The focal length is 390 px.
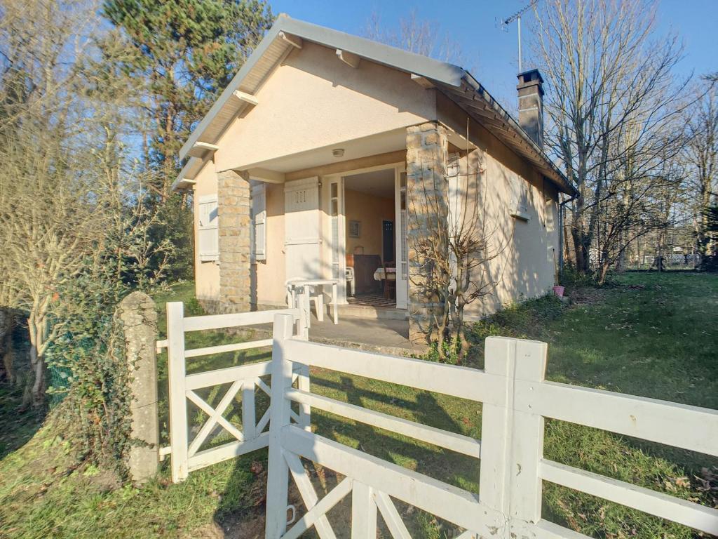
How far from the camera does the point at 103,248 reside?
331 centimetres

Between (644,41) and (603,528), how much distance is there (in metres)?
15.6

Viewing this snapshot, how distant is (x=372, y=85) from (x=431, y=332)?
127 inches

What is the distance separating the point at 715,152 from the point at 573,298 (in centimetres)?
1248

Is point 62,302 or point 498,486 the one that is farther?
point 62,302

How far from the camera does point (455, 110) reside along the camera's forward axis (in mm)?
5016

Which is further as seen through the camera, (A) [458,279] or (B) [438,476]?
(A) [458,279]

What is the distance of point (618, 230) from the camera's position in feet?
36.9

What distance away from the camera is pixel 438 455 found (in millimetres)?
2734

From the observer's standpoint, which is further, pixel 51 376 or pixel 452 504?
pixel 51 376

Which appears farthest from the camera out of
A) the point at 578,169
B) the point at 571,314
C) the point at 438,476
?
the point at 578,169

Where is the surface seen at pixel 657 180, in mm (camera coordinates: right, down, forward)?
(8780, -2631, 11406)

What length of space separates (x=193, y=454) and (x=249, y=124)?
5.63 meters

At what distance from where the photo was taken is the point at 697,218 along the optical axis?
1580cm

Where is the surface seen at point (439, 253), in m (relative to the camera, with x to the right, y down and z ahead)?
(0.90, -0.19, 4.36)

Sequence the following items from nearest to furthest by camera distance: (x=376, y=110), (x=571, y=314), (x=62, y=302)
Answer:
1. (x=62, y=302)
2. (x=376, y=110)
3. (x=571, y=314)

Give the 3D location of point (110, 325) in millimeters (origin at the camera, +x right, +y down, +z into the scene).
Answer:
(-1754, 393, 2734)

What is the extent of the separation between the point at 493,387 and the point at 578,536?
419 mm

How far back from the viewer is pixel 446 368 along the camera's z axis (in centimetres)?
130

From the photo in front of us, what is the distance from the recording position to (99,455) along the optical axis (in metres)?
2.74

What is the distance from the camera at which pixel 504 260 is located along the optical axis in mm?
6625

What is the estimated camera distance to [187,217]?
43.2ft

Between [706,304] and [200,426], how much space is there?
9097 mm
